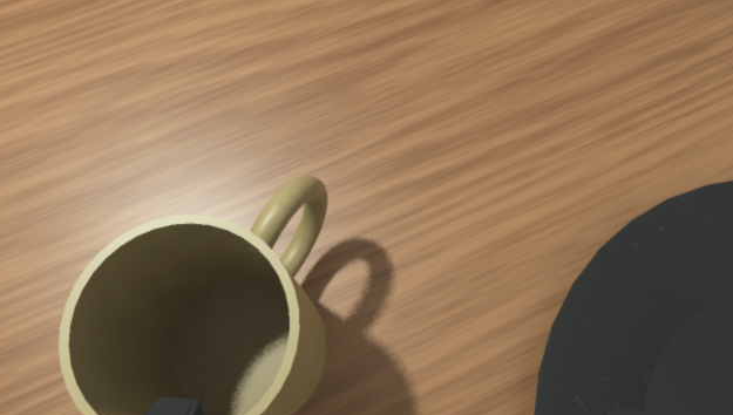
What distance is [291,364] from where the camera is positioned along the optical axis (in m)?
0.175

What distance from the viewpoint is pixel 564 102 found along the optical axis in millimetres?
305

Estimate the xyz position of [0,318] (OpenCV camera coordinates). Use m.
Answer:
(-0.171, 0.052, 0.276)

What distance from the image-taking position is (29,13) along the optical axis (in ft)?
1.074

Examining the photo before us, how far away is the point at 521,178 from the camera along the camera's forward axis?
0.958 ft

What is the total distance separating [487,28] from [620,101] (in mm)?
82

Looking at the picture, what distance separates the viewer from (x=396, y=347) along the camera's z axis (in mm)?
268

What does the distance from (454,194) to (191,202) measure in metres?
0.132

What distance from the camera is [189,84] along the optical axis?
0.312 m

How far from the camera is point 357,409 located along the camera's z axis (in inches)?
10.22

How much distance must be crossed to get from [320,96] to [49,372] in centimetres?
18.5

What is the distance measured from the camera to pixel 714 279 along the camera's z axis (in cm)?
26.7

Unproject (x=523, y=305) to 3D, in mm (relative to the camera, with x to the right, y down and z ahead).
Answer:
(76, 47, 272)
